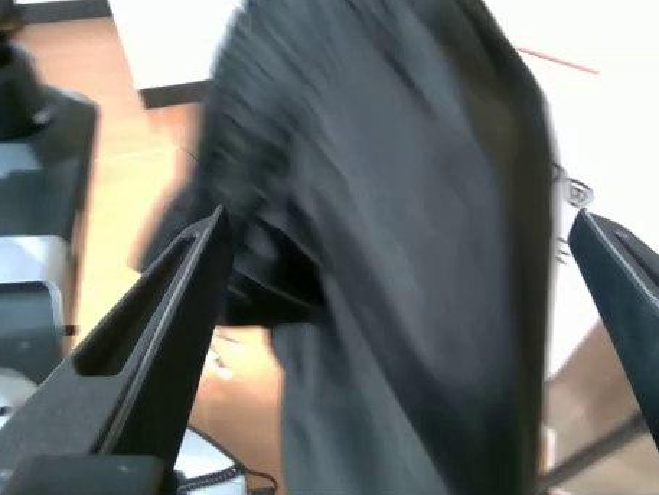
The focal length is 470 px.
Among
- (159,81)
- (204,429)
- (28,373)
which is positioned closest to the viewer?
(28,373)

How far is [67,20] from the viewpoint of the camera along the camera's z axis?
2348mm

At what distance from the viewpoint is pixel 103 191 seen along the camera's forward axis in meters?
1.69

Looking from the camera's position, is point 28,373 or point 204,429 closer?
point 28,373

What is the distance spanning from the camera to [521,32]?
450 millimetres

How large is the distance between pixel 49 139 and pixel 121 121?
5.198 feet

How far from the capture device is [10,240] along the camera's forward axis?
428mm

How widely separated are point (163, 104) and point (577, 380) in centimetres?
186.1

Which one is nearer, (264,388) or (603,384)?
(603,384)

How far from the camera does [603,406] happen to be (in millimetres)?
912

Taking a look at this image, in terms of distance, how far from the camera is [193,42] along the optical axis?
186.9 centimetres

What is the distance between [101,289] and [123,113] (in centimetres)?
86.5

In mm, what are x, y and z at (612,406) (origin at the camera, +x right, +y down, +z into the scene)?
(567, 319, 877)

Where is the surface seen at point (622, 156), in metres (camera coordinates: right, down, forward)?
(0.324, -0.101, 0.485)

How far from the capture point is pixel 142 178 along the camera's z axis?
5.737 feet

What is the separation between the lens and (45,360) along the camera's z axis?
386 mm

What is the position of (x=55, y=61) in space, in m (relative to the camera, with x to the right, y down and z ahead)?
(-1.197, -0.817, 2.122)

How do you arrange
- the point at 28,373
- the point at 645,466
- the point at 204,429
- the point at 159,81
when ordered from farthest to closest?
the point at 159,81, the point at 204,429, the point at 645,466, the point at 28,373

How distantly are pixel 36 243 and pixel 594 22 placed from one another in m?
0.55

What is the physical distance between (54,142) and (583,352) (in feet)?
3.06

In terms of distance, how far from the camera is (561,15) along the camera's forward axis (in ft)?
1.39

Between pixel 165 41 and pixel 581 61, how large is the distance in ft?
5.77
